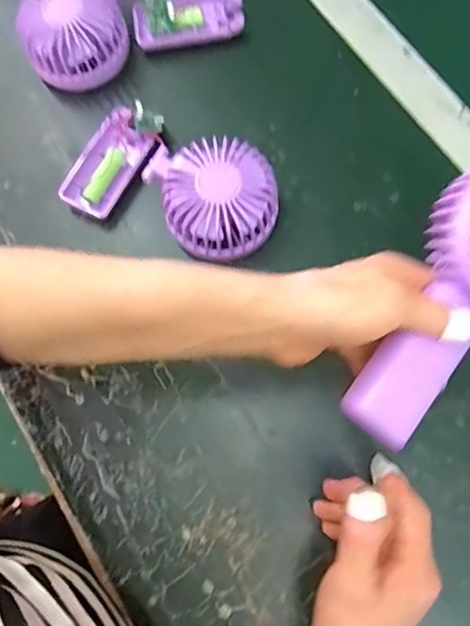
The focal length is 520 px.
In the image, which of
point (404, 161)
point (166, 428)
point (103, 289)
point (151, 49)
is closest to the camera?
point (103, 289)

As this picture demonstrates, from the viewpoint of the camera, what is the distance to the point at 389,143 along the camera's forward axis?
429mm

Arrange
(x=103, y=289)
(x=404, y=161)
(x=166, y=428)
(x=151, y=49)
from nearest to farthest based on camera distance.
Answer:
(x=103, y=289) < (x=166, y=428) < (x=404, y=161) < (x=151, y=49)

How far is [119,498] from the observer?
1.195 feet

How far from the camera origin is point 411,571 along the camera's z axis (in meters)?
0.264

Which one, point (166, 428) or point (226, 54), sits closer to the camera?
point (166, 428)

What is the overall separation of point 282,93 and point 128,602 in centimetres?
41.1

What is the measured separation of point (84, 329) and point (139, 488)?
139 mm

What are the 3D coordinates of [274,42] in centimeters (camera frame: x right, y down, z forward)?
(3.5, -23.6, 47.0)

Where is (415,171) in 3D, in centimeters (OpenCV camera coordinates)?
(14.4, -11.2, 41.7)

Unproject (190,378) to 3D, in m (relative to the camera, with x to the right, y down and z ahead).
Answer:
(-0.033, 0.050, 0.383)

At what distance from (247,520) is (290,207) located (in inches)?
9.48

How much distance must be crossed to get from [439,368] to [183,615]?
0.763 feet

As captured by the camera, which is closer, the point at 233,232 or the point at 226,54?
the point at 233,232

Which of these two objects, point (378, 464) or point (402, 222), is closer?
point (378, 464)

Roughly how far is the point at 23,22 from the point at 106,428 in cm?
33.2

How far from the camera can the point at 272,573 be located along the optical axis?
13.40 inches

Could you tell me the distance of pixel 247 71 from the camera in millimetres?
463

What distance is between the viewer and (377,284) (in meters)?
0.252

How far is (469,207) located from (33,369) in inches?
12.54

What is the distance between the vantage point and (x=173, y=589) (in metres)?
0.342

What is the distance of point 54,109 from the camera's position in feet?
1.561

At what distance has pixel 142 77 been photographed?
1.551 ft
